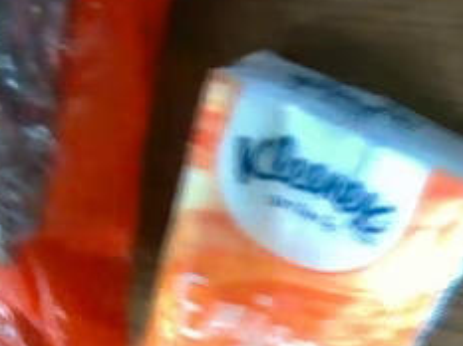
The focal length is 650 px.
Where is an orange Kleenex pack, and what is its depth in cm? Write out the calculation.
Location: (332, 215)
Opposite edges: (175, 202), (431, 331)
Span in the image = √((431 - 175)² + (331 - 202)²) = 287 px
Real span ≈ 5.2 cm
Depth = focal length × real span / span in the image = 650 × 5.2 / 287 = 11.8 cm
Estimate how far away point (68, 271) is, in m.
0.130
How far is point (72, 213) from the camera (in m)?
0.126
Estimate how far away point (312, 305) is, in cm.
11.6
